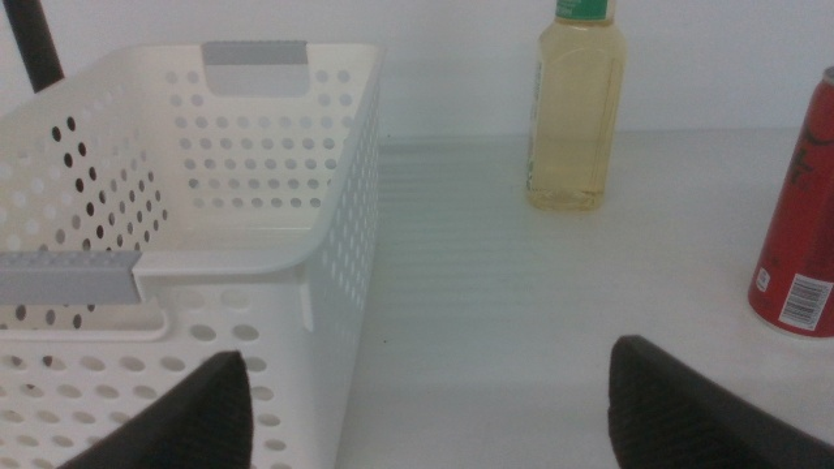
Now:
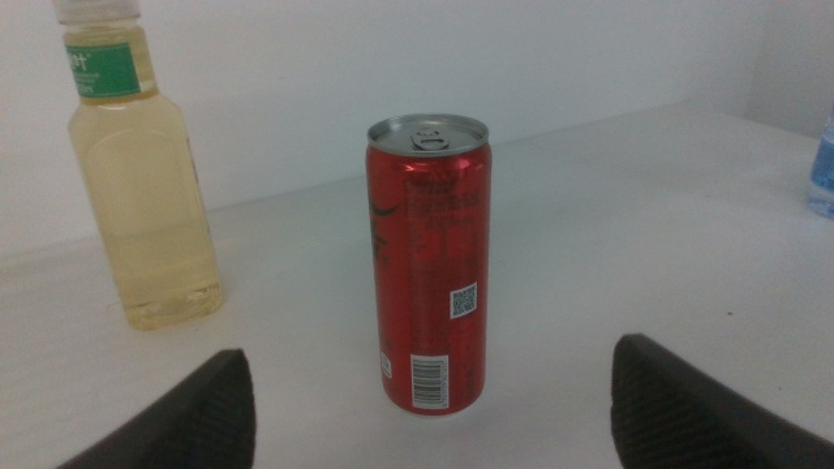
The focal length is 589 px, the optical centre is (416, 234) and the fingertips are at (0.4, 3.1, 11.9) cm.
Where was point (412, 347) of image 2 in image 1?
[800, 267]
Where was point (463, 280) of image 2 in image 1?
out of view
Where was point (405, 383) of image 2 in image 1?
[779, 297]
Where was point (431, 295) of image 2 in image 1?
out of view
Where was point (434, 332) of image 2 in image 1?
[828, 259]
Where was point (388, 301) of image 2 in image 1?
[789, 222]
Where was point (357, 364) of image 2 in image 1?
[720, 277]
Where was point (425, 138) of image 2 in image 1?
out of view
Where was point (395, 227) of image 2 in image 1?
[826, 157]
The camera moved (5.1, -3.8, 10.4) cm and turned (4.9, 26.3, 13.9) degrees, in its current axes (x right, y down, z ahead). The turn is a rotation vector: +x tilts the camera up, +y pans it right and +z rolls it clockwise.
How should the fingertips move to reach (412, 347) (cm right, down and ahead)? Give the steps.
Same point in image 1: (800, 267)
Lens distortion: small
With the camera's turn undone = (800, 267) rotated by (-4.9, -26.3, -13.9) degrees = (492, 260)
Shift in y = 260 - 347 = -87 px
Pixels from centre = 260 - 234 = 26 px
Depth = (focal length · move down - pixels from centre · move ahead) / shift = (589 · (-3.8) - 26 · 10.4) / (-87) = (-2238.2 - 270.4) / (-87) = -2508.6 / (-87) = 28.8 cm
Right of the camera = (x - centre x) · depth / focal length = (412 - 416) · 28.8 / 589 = -0.2 cm
Down from the camera = (y - centre y) · depth / focal length = (347 - 234) · 28.8 / 589 = 5.5 cm
From the fingertips = (right, down, depth) - fingertips = (-0.2, 5.5, 28.8) - (0.4, 3.1, 11.9) = (-0.6, 2.4, 16.9) cm
Is that point where the fingertips would close? no
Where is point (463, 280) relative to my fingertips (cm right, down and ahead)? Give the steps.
Same point in image 1: out of view, so can't triangulate
Depth by eye ≈ 27.1 cm
Right of the camera = (x - centre x) · depth / focal length = (463 - 416) · 27.1 / 589 = 2.2 cm
Down from the camera = (y - centre y) · depth / focal length = (280 - 234) · 27.1 / 589 = 2.1 cm
From the fingertips = (right, down, depth) - fingertips = (2.2, 2.1, 27.1) - (0.4, 3.1, 11.9) = (1.8, -1.0, 15.2) cm
Is that point where the fingertips would close? no
